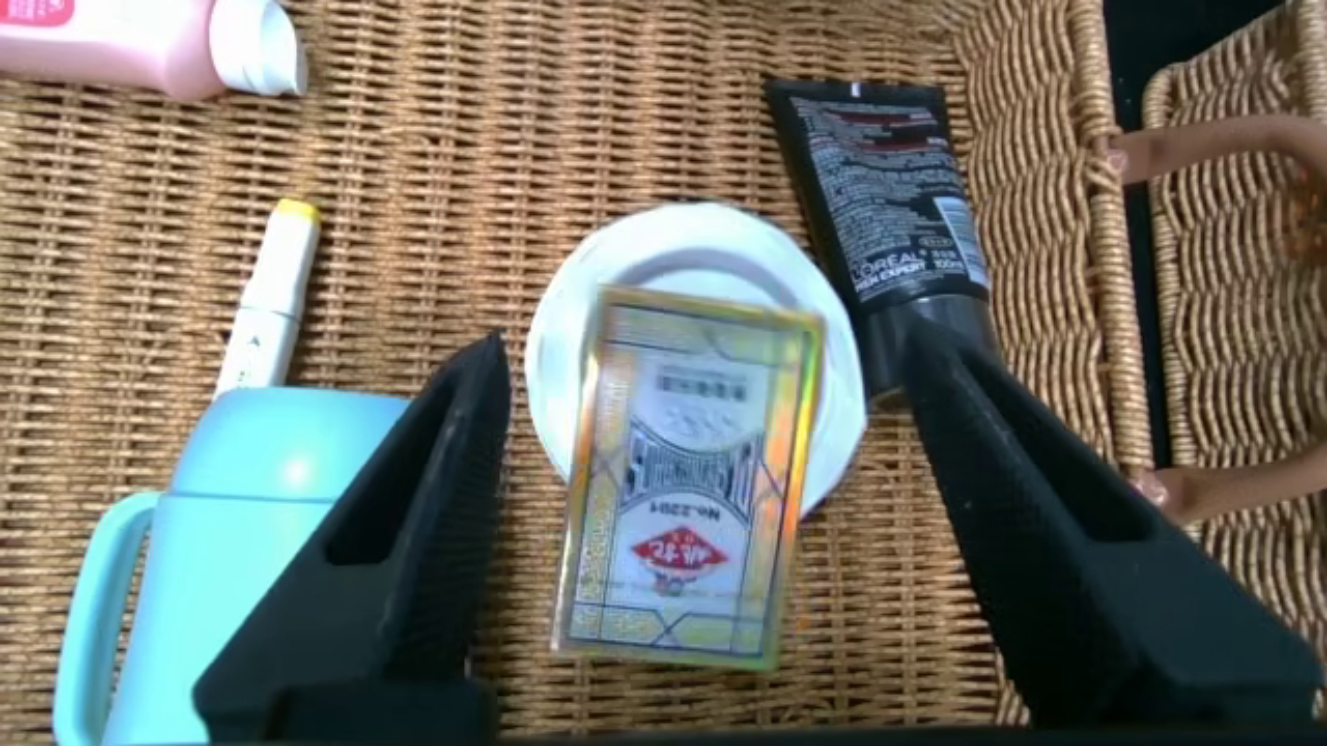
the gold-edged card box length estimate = 10 cm
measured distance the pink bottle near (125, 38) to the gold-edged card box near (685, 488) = 21 cm
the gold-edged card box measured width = 6 cm
